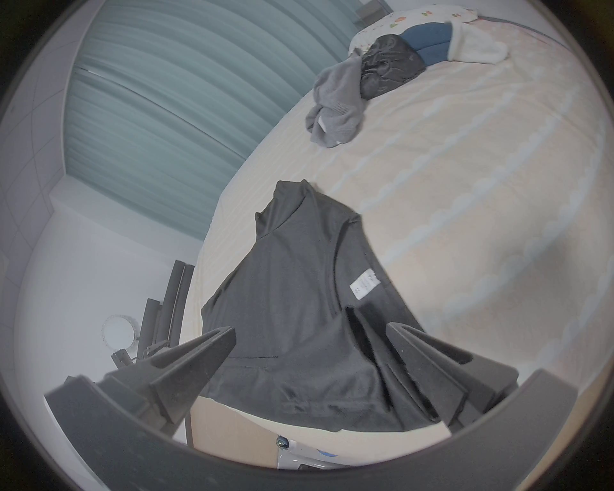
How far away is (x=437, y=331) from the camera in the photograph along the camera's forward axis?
0.107 metres

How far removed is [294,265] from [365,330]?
15.2 centimetres

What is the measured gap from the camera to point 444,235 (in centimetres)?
13.1

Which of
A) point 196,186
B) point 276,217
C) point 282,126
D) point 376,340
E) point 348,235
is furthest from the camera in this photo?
point 196,186

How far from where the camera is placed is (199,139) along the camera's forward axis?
1284 mm

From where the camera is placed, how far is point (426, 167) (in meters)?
0.163

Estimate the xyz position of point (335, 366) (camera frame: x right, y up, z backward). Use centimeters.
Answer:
(3.1, -12.7, -15.1)

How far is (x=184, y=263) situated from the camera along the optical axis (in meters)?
2.081

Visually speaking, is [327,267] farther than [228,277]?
No

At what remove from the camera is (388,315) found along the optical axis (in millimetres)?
143

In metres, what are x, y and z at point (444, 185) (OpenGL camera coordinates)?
(0.150, 0.065, -0.142)

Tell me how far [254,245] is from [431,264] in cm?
35.7

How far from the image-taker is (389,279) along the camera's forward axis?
0.517 feet

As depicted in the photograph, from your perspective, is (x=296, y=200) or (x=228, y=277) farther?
(x=228, y=277)

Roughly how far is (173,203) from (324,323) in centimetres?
256.3

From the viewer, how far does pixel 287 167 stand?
46.5 cm

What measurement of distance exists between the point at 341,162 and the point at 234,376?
1.510 ft

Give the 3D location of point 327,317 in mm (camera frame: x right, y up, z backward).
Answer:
(25, -84, -186)

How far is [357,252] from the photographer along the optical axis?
0.194 meters

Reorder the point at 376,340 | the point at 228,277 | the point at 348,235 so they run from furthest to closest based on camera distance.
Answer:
the point at 228,277 > the point at 348,235 > the point at 376,340

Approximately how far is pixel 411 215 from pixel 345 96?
11.53 inches

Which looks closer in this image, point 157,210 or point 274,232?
point 274,232

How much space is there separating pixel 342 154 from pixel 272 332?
337 mm
